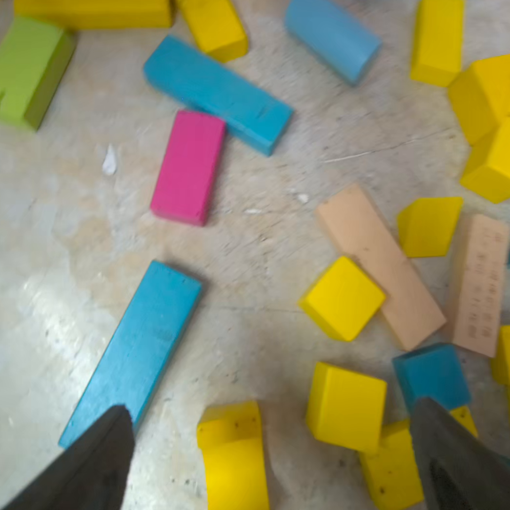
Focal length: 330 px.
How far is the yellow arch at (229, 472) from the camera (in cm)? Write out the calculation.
True size: about 2.8 cm
Edges: (205, 475), (265, 470)
Apparent size = sqrt((265 - 205)^2 + (475 - 470)^2) = 60 px
Depth = focal length * true size / apparent size = 330 * 2.8 / 60 = 15.4 cm
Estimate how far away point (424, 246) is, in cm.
19.9
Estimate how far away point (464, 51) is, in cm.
24.6
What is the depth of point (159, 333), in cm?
16.7
